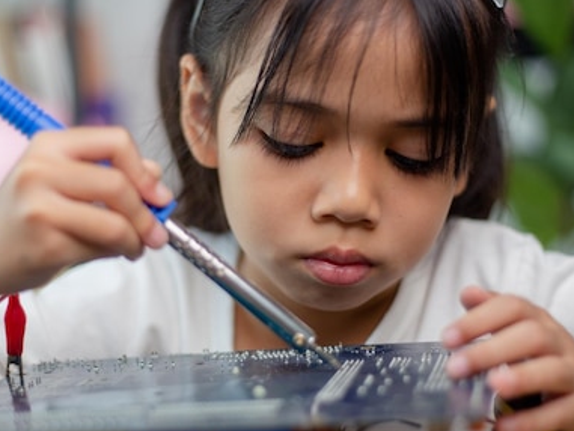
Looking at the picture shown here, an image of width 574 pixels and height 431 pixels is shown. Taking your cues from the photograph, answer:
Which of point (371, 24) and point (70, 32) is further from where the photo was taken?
point (70, 32)

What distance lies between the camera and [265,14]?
0.80m

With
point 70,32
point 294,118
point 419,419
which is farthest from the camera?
point 70,32

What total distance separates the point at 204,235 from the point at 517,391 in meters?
0.49

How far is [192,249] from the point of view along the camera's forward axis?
0.63 metres

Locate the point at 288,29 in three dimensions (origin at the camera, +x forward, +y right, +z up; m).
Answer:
(0.77, 0.00, 0.14)

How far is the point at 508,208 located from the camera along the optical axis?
1317mm

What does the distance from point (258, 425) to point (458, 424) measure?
3.6 inches

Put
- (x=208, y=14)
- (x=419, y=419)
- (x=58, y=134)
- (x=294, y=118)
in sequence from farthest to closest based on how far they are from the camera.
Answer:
1. (x=208, y=14)
2. (x=294, y=118)
3. (x=58, y=134)
4. (x=419, y=419)

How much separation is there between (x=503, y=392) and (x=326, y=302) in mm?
257

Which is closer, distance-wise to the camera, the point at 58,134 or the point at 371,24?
the point at 58,134

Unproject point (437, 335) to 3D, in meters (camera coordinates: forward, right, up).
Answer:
(0.93, 0.13, -0.11)

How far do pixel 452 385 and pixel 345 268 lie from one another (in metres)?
0.23

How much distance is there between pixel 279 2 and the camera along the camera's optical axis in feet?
2.59

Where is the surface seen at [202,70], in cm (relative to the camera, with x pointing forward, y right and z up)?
(90, -7, 12)

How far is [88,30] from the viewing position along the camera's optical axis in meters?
2.12

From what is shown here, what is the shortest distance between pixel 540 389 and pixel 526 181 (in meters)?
0.97

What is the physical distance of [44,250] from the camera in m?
0.58

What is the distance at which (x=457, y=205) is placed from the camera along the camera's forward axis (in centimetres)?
104

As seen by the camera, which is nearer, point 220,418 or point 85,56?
point 220,418

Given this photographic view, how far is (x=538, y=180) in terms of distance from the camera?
154cm

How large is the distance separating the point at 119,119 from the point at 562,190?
930 mm

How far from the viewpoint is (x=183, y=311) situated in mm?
957
